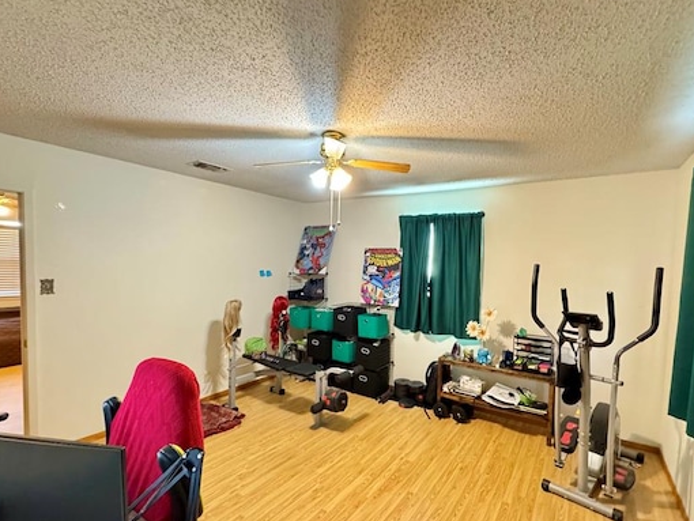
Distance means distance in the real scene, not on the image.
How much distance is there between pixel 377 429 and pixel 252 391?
1.78 metres

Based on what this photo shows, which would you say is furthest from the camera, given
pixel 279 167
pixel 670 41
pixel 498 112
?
pixel 279 167

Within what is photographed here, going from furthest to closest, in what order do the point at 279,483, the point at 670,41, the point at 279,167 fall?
the point at 279,167 → the point at 279,483 → the point at 670,41

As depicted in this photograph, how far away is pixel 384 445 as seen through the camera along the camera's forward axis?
9.82 feet

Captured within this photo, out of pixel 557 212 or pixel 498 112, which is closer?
pixel 498 112

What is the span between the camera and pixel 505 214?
145 inches

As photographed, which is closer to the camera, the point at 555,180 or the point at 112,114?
the point at 112,114

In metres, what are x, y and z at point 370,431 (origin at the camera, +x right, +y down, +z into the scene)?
(0.23, 1.62, 3.24)

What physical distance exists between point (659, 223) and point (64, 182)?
4962mm

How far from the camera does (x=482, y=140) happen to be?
2408 mm

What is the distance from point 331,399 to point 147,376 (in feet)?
7.18

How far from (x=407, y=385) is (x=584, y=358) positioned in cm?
208

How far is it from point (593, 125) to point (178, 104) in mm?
2380

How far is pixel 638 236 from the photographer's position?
2986 millimetres

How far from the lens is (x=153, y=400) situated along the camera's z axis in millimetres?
1360

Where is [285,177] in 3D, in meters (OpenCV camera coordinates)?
(-0.61, -0.82, 3.68)

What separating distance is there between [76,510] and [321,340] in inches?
150

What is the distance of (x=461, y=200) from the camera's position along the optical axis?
155 inches

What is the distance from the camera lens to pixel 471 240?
381 centimetres

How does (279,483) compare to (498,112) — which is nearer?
(498,112)

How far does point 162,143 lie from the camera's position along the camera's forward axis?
2.78 m

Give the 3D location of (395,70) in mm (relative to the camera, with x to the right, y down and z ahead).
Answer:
(219, -833, 1603)

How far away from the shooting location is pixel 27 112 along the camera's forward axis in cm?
230
